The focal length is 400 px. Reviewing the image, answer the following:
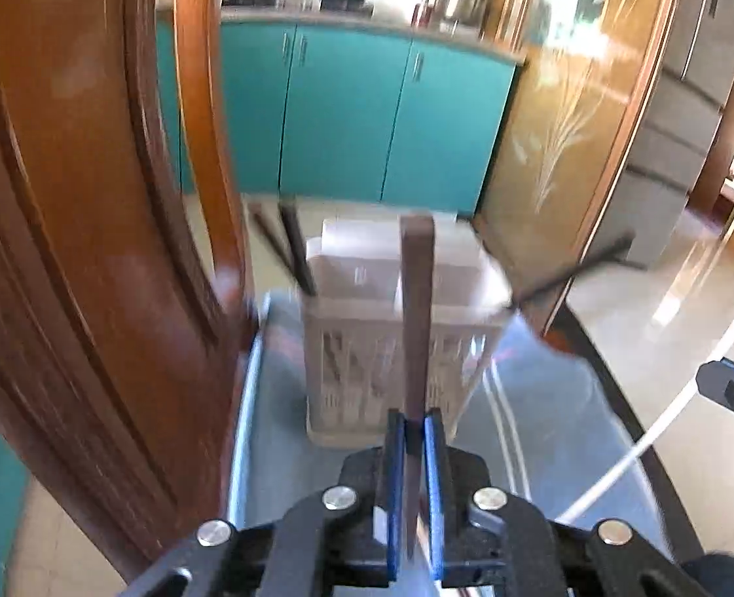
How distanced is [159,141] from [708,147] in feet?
7.032

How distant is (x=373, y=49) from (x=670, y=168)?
1387 millimetres

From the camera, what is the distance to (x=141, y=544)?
0.126 metres

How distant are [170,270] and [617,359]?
4.467 feet

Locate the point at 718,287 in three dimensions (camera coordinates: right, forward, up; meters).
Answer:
(2.364, 1.954, 0.120)

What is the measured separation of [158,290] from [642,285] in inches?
81.67

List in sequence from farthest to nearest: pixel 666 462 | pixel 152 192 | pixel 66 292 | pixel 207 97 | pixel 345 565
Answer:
pixel 666 462, pixel 207 97, pixel 152 192, pixel 66 292, pixel 345 565

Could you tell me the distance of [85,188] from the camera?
130mm

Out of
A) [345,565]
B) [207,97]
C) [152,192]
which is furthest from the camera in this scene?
[207,97]

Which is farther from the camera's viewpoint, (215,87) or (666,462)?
(666,462)

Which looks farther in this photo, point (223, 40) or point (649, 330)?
point (649, 330)

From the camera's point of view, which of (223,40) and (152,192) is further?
(223,40)

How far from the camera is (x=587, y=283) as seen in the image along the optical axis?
5.073ft

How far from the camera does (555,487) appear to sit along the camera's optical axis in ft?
0.979

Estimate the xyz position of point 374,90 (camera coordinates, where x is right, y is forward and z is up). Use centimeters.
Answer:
(0.9, 134.3, 76.7)

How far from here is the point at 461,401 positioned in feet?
0.962

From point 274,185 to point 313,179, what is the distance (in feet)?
0.524

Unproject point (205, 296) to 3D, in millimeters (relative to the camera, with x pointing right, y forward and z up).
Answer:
(-106, 249, 2)

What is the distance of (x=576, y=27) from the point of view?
952 millimetres

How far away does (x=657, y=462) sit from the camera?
0.859m

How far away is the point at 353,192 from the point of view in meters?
1.593

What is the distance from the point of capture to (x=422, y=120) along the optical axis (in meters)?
1.422
